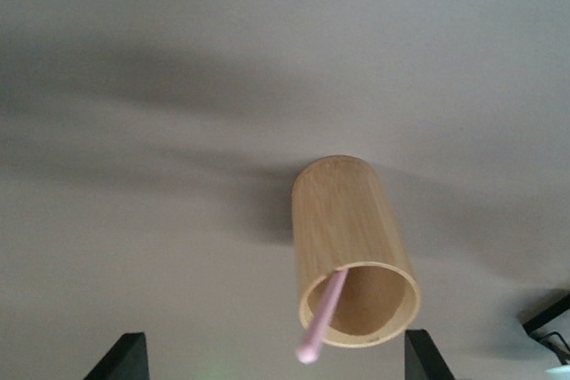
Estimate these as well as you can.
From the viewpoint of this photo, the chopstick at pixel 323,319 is 8 inches away.
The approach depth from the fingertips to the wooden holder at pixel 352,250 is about 4 inches.
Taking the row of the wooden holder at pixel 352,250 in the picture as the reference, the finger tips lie below it.
